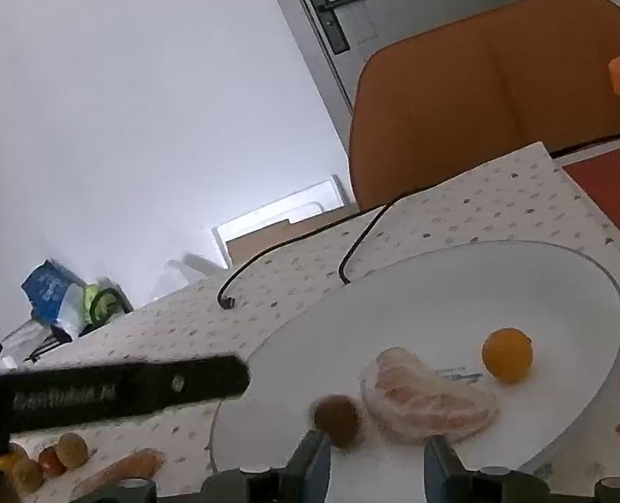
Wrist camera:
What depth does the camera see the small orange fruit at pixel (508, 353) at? It's about 24.2 cm away.
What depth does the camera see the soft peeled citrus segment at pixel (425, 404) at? It's about 23.6 cm away.
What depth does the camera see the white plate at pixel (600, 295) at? It's about 22.6 cm away.
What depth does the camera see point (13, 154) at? It's about 191.3 cm away.
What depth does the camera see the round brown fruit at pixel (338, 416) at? It's about 25.9 cm away.
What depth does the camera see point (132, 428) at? It's about 39.5 cm away.
